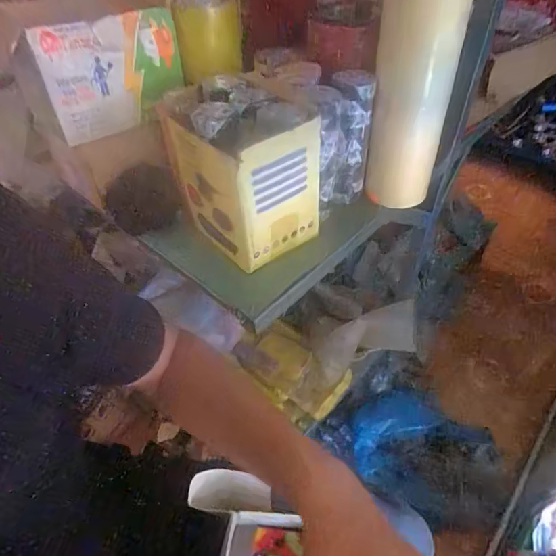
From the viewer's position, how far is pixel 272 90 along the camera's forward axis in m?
0.51

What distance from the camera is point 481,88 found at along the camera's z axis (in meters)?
0.72

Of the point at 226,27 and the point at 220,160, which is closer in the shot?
the point at 220,160

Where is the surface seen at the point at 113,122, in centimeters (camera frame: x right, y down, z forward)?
(-22.5, -21.2, 56.0)

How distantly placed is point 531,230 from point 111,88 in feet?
5.73

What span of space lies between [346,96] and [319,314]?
62.4 cm

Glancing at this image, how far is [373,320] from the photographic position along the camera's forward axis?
0.91 m

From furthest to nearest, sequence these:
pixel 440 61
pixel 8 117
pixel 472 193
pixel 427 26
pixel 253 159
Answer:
pixel 472 193 > pixel 8 117 > pixel 440 61 > pixel 427 26 > pixel 253 159

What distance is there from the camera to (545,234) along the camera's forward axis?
170.0 centimetres

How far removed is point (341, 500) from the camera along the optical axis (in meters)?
0.28

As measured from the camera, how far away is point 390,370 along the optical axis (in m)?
1.21

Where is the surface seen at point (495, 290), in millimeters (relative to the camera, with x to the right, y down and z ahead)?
(742, 43, 1400)

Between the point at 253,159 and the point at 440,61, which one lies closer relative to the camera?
the point at 253,159

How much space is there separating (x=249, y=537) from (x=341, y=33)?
0.63 metres

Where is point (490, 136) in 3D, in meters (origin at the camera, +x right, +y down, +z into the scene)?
(0.899, -0.599, 1.733)

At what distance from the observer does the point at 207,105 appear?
502mm

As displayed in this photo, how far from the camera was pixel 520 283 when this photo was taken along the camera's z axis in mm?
1373

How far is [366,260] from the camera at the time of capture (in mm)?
1088

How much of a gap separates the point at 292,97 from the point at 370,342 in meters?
0.61

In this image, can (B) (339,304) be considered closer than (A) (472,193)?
Yes

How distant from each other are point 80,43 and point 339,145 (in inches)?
13.67

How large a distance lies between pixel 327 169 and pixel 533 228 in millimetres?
1543

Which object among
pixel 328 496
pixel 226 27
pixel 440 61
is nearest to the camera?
pixel 328 496
